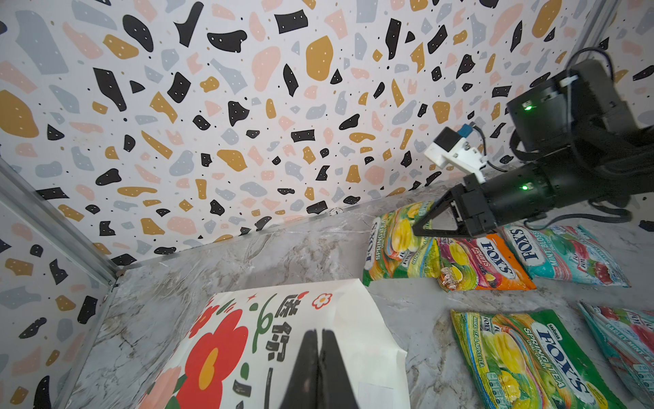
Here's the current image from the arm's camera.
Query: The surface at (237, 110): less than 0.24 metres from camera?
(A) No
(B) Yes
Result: (A) No
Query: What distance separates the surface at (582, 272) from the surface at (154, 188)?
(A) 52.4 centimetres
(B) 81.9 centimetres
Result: (B) 81.9 centimetres
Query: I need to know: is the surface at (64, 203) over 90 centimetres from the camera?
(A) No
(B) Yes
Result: (A) No
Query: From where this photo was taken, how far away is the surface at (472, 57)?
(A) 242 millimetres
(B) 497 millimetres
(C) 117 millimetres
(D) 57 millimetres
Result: (B) 497 millimetres
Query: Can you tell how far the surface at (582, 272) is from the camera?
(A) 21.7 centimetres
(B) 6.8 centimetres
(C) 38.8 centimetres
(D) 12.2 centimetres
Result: (C) 38.8 centimetres
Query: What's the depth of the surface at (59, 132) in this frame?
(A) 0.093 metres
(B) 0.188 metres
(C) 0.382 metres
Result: (C) 0.382 metres
